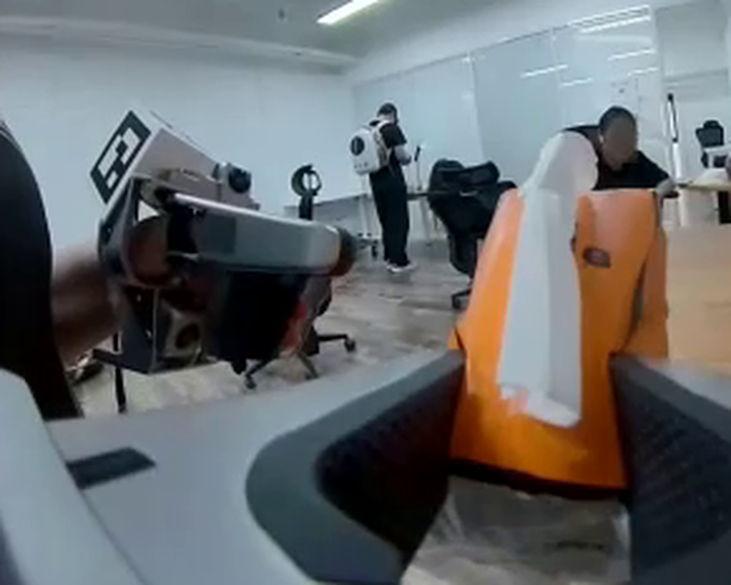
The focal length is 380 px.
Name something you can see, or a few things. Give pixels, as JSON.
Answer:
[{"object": "orange pack", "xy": [579, 295]}]

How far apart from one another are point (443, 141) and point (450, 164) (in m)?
2.63

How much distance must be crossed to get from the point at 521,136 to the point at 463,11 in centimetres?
178.4

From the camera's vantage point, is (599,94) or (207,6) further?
(207,6)

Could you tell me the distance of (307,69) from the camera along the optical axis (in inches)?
196.78

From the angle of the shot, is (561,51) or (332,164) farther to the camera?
(332,164)

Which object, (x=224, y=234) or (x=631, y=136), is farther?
(x=631, y=136)

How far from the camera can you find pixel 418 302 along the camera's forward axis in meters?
3.17

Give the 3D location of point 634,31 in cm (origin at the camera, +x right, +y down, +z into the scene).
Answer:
(248.5, -251.4, 245.5)

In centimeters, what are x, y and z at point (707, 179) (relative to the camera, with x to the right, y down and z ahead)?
(176.1, -50.2, 139.4)

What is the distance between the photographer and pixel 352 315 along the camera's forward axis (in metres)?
3.25

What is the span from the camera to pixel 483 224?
2216 mm

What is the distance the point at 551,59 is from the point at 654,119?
1.33 meters

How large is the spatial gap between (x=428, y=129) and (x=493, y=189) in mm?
2918

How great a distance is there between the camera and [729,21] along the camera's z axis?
1.87 meters

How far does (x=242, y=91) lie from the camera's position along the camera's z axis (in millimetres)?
4588

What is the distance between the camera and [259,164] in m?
4.86

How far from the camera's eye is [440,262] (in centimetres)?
412.1
